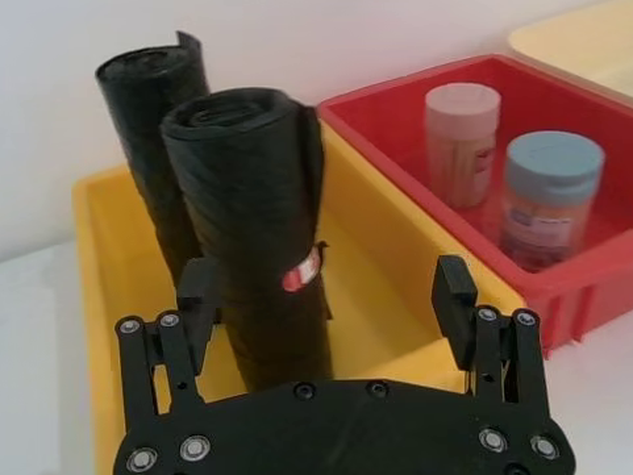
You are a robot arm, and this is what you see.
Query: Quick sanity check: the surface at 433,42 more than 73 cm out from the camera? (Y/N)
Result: N
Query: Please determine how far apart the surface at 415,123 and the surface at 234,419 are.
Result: Roughly 37.9 cm in a straight line.
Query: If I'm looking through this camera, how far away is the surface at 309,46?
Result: Depth: 43.4 cm.
